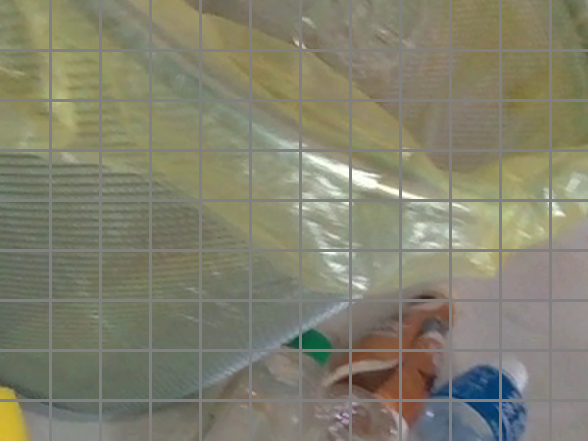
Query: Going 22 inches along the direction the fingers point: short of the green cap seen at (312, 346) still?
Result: no
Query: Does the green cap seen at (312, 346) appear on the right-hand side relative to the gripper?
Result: no
